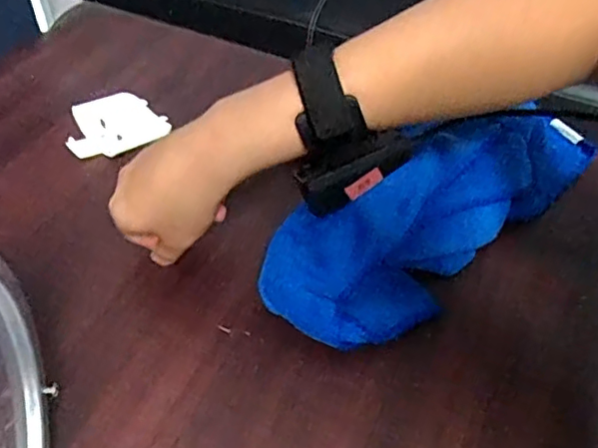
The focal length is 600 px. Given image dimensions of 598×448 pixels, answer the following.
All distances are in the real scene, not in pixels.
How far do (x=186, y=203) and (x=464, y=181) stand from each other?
0.207 metres

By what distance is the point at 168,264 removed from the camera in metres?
0.419

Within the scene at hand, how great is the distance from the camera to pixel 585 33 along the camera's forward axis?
0.297 metres

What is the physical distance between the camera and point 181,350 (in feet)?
1.237

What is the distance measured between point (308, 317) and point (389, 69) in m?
0.156

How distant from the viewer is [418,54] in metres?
0.303

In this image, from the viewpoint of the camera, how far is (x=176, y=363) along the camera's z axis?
37.1 centimetres

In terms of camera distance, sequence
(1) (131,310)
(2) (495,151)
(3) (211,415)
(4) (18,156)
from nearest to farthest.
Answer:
(3) (211,415) → (1) (131,310) → (2) (495,151) → (4) (18,156)

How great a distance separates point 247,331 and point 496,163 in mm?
219

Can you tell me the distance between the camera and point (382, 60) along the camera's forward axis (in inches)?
11.96

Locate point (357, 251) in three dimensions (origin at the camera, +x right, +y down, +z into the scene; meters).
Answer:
(0.039, 0.019, 0.402)

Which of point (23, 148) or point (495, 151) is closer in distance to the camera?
point (495, 151)

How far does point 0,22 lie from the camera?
1.962ft

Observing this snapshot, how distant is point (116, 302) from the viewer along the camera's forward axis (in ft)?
1.321

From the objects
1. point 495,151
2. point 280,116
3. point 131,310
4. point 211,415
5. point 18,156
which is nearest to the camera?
point 280,116

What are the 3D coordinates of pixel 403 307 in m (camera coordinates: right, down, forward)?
(0.069, 0.055, 0.397)

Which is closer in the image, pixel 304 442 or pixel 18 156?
pixel 304 442

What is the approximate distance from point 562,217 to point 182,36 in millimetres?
413

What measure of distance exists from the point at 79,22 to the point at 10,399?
467 millimetres

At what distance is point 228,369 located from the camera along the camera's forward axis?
14.59 inches

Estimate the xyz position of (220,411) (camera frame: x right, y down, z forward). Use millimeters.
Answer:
(-46, 109, 352)

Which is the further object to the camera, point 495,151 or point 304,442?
point 495,151

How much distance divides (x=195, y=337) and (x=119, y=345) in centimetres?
4.8
